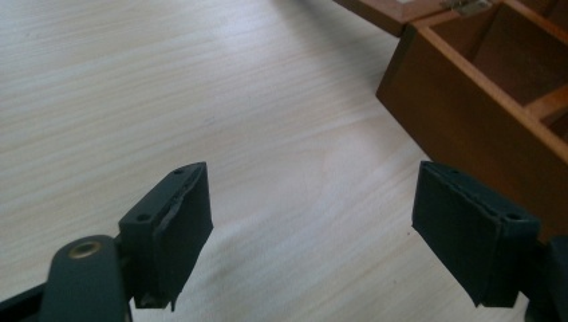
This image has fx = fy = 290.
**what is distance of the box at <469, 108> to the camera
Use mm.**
About 128 mm

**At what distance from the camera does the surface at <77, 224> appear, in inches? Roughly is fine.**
About 5 in

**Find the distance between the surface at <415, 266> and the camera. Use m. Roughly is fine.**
About 0.13 m

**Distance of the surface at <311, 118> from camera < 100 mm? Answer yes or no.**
No

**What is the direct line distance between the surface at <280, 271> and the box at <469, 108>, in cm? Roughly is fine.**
About 11 cm

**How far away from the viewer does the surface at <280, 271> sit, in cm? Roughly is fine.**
About 13 cm

